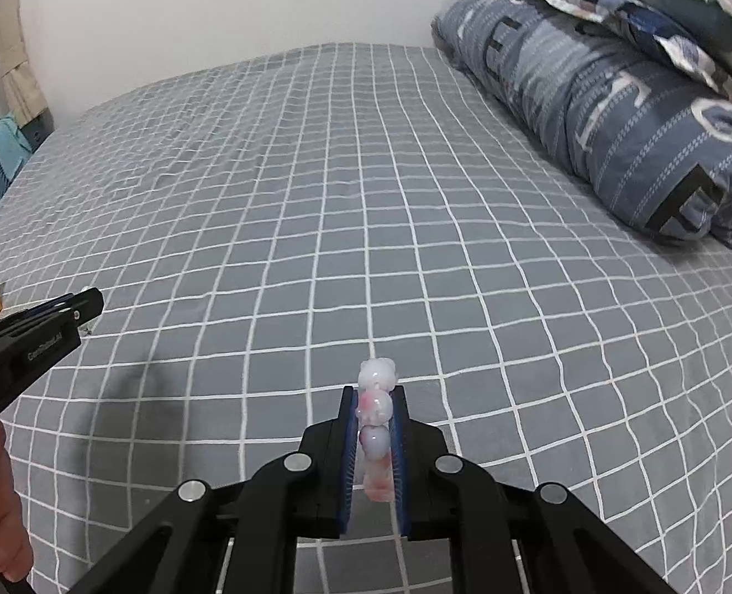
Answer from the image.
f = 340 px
Prompt: distance camera the surface at (628, 526)
Measure in metres. No need to be exact.
Response: 0.15 metres

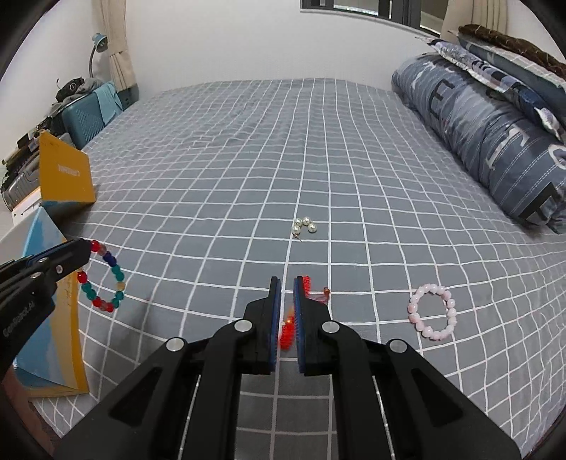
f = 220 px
Prompt: distance camera the surface at (234, 244)
Measure in metres. No need to be exact.
Response: 0.27 metres

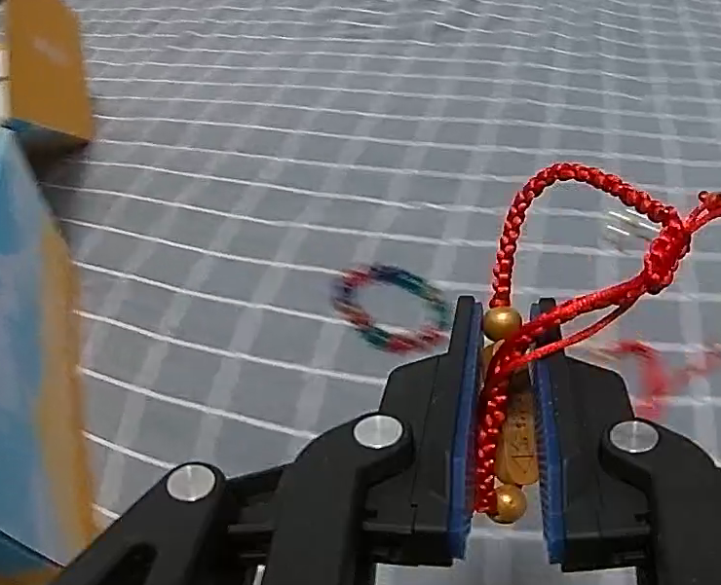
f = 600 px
Prompt: distance camera the surface at (313, 327)
Measure in metres. No need to be exact.
Response: 0.34 metres

